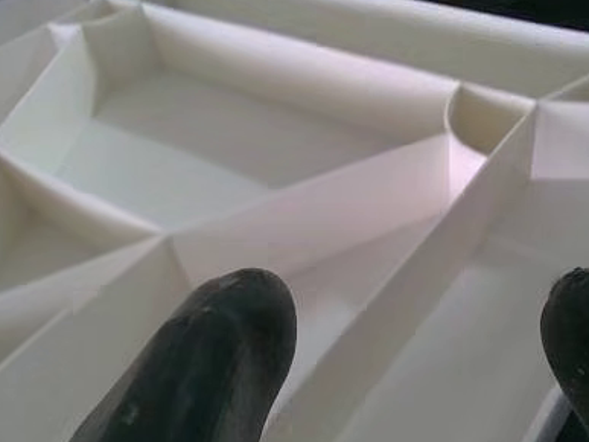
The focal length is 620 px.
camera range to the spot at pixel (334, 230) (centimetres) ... 20.1
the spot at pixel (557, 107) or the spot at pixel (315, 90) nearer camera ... spot at pixel (557, 107)
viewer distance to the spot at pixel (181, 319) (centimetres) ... 7.7
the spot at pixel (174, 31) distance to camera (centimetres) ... 30.1
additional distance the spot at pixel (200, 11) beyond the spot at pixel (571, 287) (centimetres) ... 27.2
